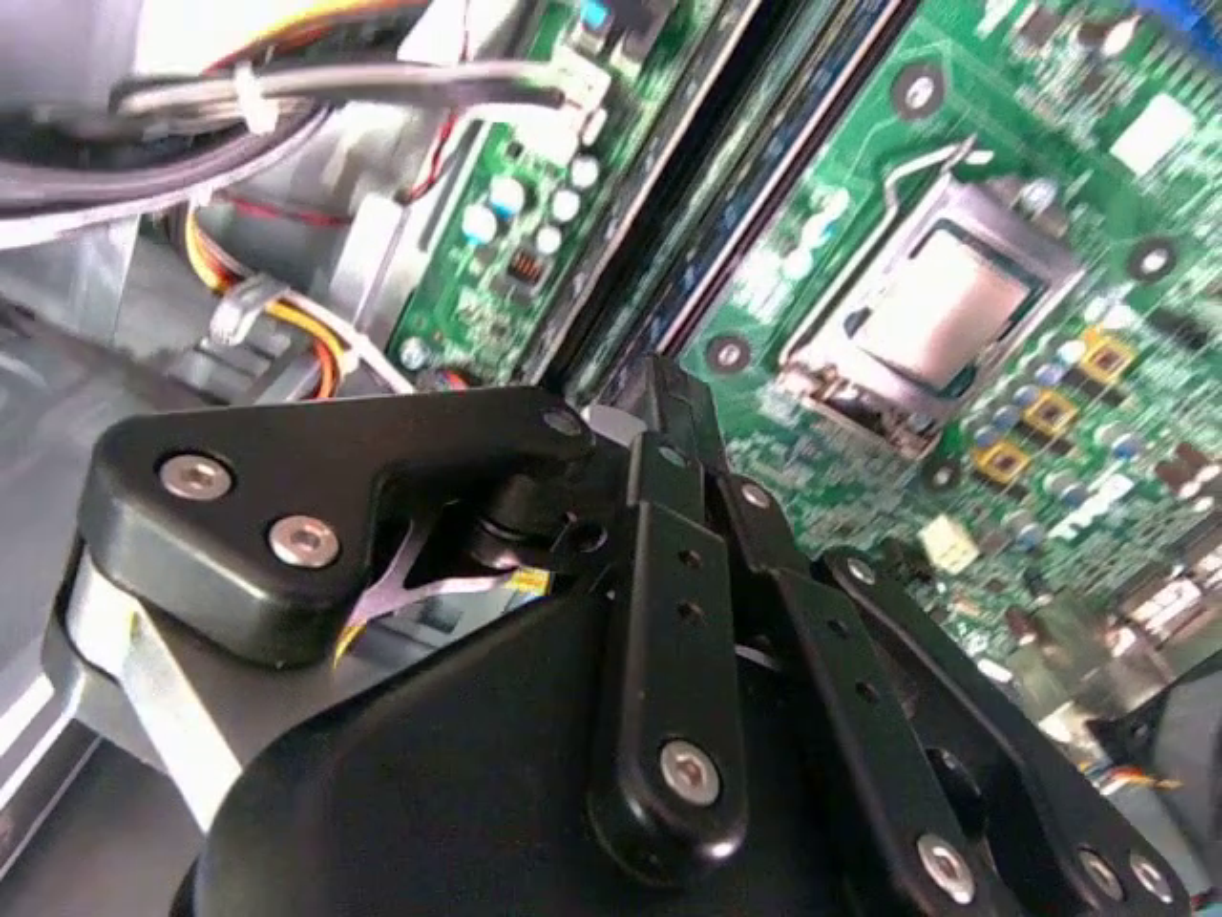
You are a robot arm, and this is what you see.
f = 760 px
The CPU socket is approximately 6.7 centimetres in width.
